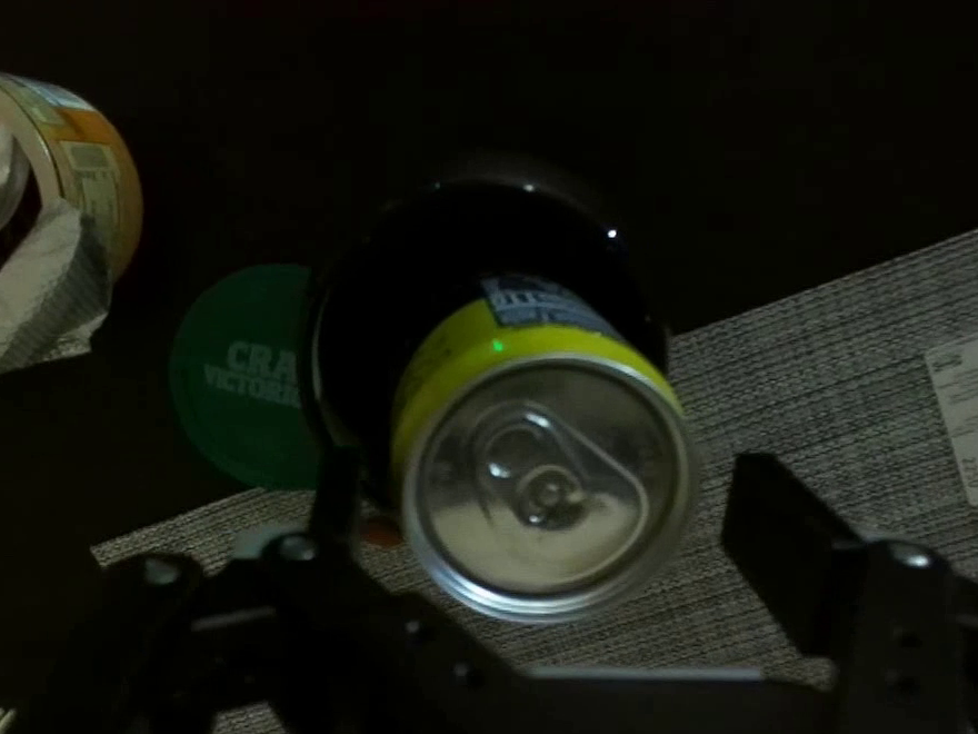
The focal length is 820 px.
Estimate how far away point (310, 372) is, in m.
0.208
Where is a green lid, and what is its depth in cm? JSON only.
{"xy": [236, 340], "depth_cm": 31.5}
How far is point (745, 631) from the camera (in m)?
0.318
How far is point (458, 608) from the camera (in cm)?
33.1
